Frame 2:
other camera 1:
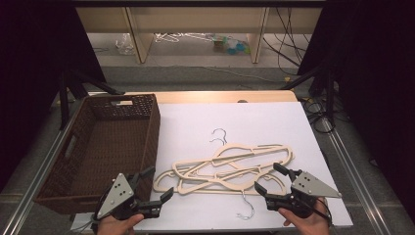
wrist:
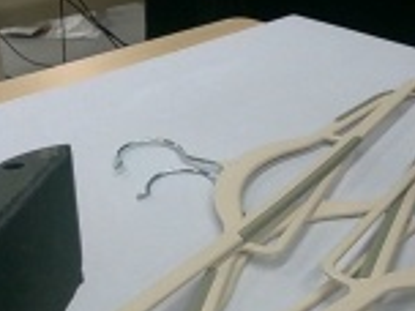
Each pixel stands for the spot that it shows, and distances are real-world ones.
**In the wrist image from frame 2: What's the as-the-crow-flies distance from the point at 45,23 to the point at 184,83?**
1459 millimetres

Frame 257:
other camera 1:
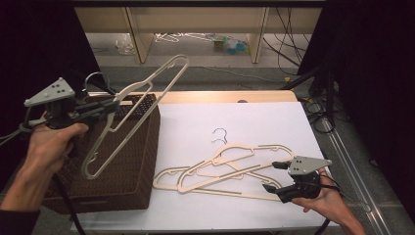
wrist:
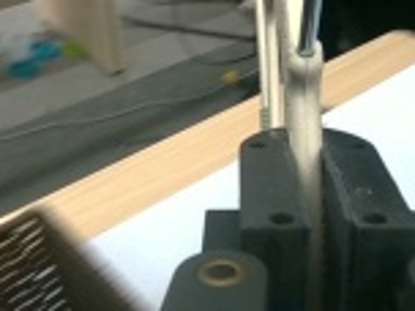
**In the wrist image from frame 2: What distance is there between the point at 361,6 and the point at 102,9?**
946 millimetres

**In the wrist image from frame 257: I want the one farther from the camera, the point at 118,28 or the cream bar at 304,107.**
the point at 118,28

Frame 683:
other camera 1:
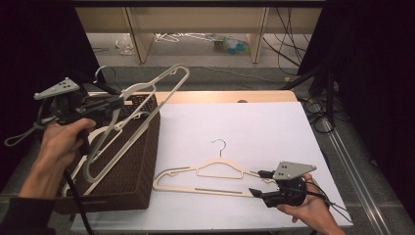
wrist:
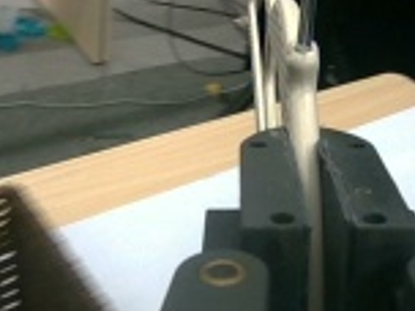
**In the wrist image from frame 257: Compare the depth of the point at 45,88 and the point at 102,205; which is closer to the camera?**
the point at 102,205

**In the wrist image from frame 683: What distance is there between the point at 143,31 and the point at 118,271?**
1752 millimetres

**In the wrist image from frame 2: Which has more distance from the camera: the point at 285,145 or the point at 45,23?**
the point at 45,23

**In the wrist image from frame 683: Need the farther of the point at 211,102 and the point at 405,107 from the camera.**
the point at 211,102

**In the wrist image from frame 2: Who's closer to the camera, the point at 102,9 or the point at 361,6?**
the point at 361,6

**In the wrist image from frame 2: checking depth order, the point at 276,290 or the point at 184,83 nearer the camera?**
the point at 276,290

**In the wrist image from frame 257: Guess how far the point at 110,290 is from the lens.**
342 millimetres

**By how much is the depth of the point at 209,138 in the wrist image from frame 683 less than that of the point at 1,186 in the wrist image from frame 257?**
938 millimetres

